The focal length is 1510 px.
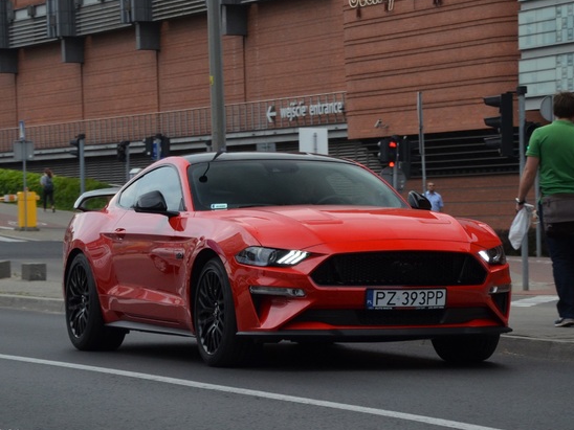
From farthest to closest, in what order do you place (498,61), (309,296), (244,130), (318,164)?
1. (244,130)
2. (498,61)
3. (318,164)
4. (309,296)

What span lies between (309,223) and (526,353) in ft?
7.49

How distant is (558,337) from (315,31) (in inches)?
1590

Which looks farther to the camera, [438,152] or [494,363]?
[438,152]

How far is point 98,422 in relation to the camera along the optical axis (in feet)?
25.1

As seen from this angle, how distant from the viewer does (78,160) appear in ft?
213

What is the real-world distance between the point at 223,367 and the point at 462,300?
1.63 meters

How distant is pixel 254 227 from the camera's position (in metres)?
9.81

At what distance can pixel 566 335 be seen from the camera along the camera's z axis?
37.3 ft

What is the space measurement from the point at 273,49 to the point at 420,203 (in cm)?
4209

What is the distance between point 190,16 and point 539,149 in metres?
45.1

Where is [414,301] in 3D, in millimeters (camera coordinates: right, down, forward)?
(809, 553, 9617)

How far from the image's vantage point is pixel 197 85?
2222 inches

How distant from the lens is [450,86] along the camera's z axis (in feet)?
141

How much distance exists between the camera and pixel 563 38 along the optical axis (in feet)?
128

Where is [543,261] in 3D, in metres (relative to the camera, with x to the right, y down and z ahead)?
(5.69, 1.02, 33.58)

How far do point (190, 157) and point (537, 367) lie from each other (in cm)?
318

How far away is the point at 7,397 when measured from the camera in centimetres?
876

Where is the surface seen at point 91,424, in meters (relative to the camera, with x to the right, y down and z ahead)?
(-0.98, 1.05, 7.57)

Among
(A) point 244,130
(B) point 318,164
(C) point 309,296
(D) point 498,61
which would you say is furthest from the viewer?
(A) point 244,130

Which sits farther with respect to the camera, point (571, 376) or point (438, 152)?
point (438, 152)

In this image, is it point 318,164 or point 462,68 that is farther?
point 462,68

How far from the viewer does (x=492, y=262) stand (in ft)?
32.8
